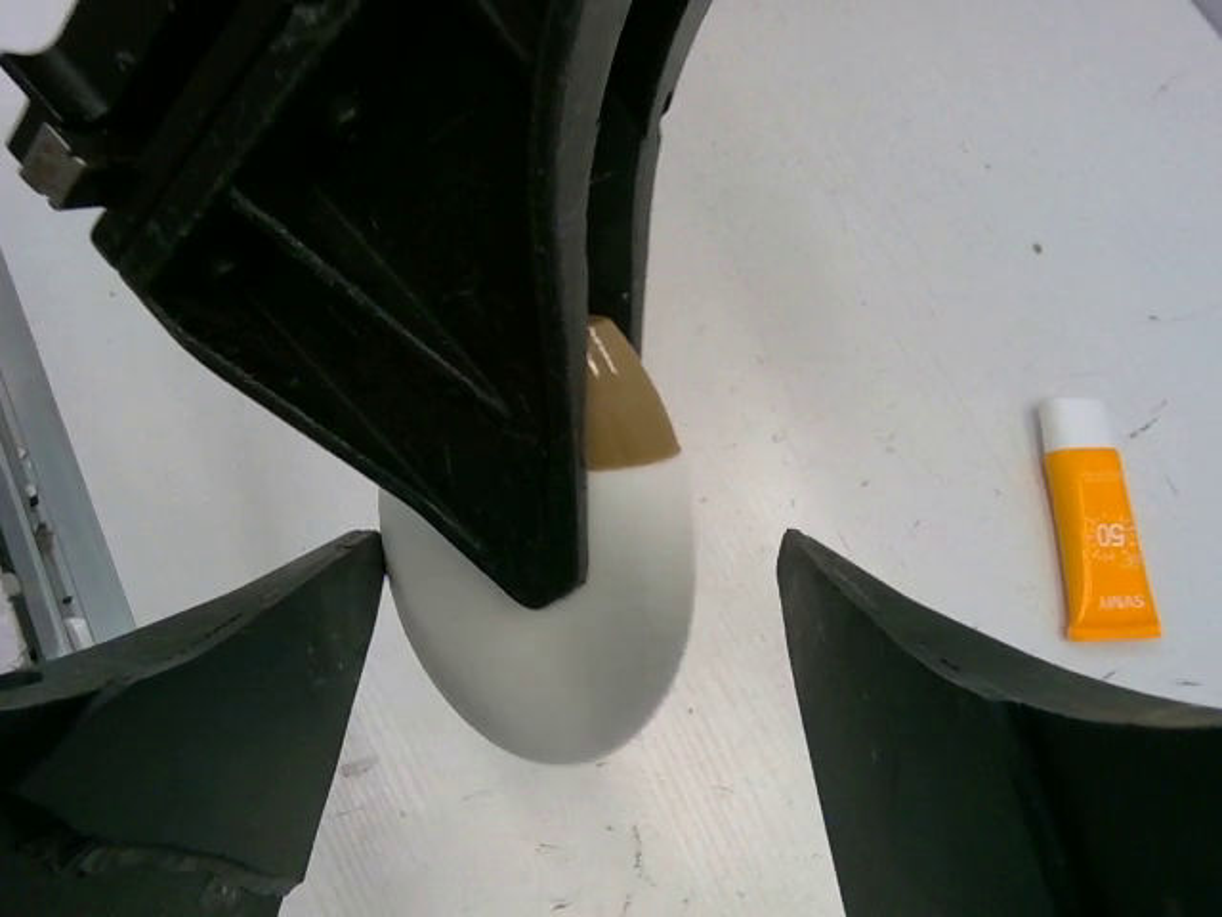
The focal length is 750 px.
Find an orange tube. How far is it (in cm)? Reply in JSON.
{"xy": [1100, 522], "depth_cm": 34.6}
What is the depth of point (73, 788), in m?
0.065
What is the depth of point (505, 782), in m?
0.298
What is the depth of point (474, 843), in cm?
29.0
